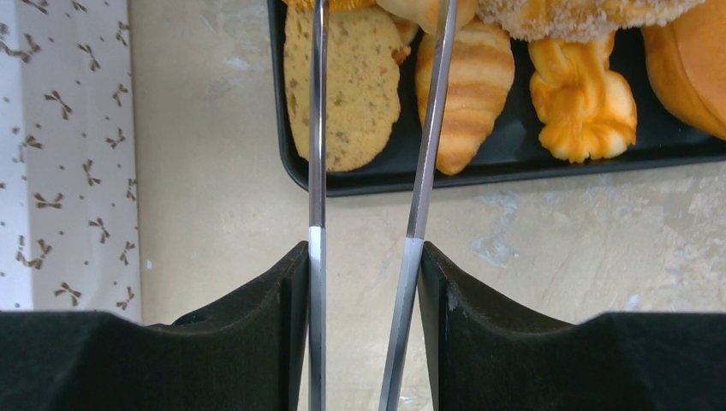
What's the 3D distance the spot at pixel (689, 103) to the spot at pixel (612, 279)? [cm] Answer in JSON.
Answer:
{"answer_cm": 13}
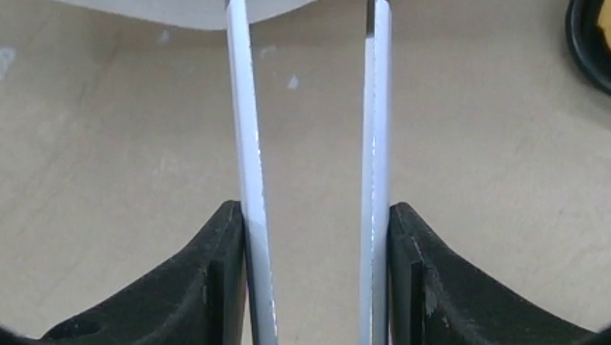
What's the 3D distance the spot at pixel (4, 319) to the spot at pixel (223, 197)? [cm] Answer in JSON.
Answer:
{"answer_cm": 12}
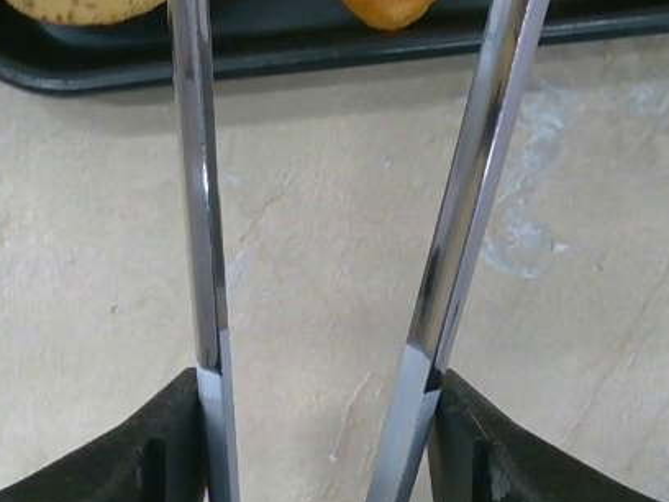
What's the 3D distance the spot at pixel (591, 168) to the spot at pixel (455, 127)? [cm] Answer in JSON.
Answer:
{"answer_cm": 4}
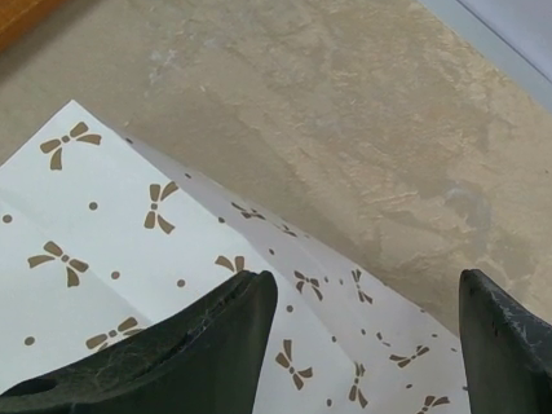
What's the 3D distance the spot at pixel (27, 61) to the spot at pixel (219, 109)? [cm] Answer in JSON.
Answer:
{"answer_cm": 8}
